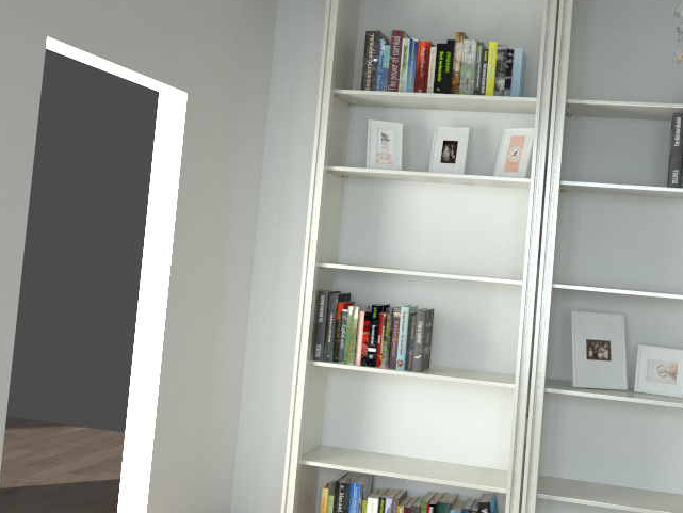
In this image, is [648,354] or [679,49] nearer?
[679,49]

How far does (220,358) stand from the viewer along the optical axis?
4.15m

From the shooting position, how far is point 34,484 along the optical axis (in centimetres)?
549

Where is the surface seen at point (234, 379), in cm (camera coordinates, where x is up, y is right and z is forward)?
(-55, -48, 433)

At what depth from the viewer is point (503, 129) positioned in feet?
13.4

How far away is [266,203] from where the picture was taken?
440 centimetres

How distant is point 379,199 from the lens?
4.24 meters

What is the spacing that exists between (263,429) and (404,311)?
958mm

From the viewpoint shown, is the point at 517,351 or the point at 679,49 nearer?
the point at 679,49

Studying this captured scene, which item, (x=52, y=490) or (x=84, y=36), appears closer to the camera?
(x=84, y=36)

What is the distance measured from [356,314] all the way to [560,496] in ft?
3.55

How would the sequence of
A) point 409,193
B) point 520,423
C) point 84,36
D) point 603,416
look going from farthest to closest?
point 409,193
point 603,416
point 520,423
point 84,36

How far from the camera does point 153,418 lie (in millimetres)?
3638

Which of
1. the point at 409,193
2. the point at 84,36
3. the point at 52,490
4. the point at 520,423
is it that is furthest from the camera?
the point at 52,490

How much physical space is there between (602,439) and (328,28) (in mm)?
2070

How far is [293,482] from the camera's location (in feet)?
12.9

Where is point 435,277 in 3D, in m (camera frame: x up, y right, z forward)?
(-0.09, 0.41, 4.17)

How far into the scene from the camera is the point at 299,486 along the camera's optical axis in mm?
4067

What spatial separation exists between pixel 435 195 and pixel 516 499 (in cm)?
133

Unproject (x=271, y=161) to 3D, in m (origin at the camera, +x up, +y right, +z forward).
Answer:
(0.44, -0.32, 4.39)

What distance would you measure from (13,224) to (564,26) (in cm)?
219

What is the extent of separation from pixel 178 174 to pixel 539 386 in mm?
1610

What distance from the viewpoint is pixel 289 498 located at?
3952mm
